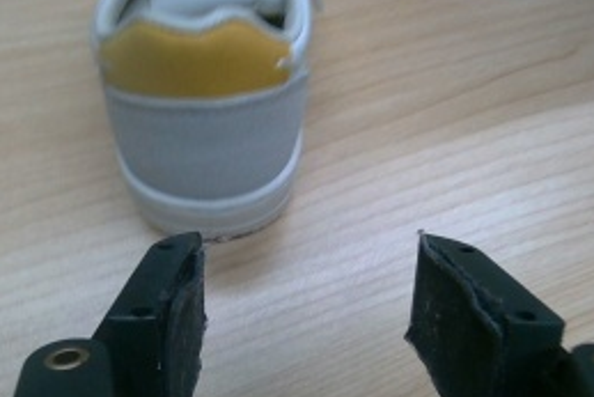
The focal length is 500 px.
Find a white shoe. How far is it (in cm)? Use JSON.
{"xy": [202, 30], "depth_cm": 11.4}
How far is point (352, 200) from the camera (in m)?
0.176
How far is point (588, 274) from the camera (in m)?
0.163
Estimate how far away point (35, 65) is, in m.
0.207
